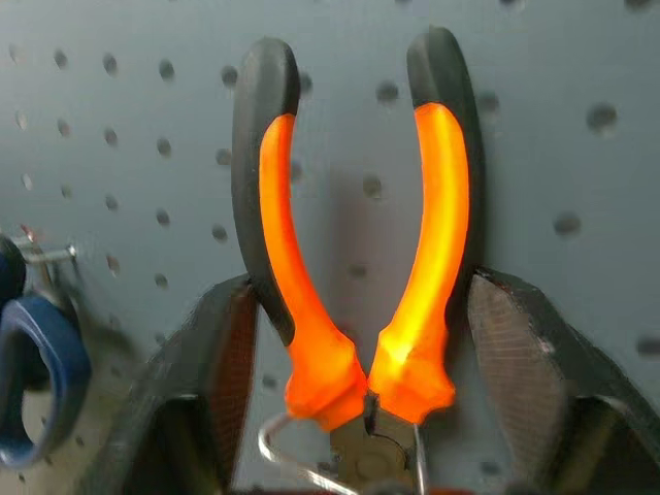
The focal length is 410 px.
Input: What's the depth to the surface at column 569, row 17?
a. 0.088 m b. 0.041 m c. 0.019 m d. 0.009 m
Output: a
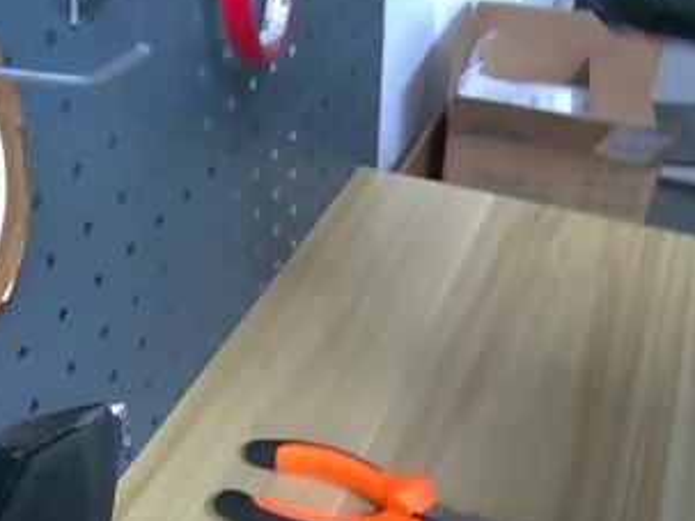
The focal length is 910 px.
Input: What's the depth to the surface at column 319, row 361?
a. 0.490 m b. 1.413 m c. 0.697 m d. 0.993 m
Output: a
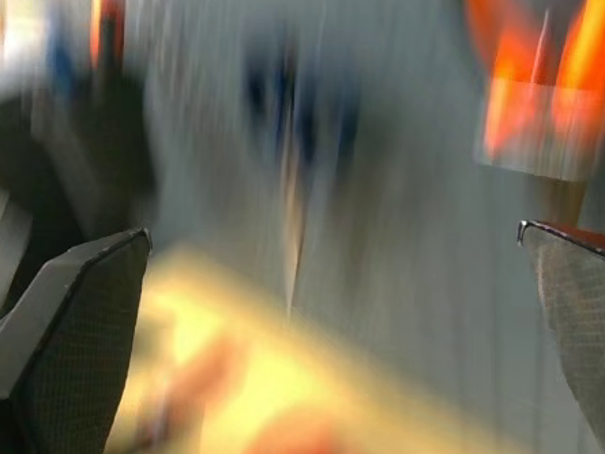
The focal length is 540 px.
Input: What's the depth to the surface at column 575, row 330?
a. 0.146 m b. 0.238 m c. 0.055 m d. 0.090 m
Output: d
